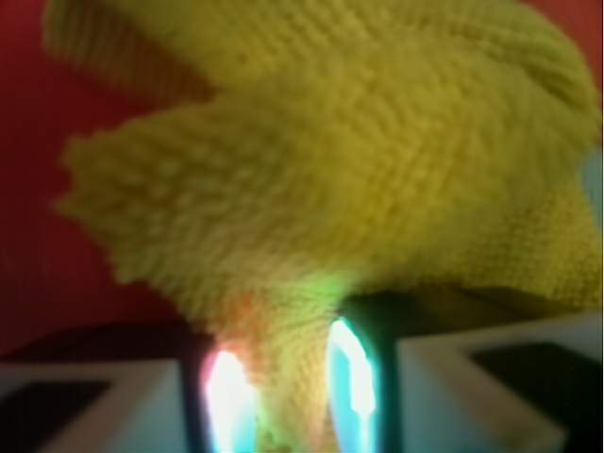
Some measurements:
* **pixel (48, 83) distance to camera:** 0.06 metres
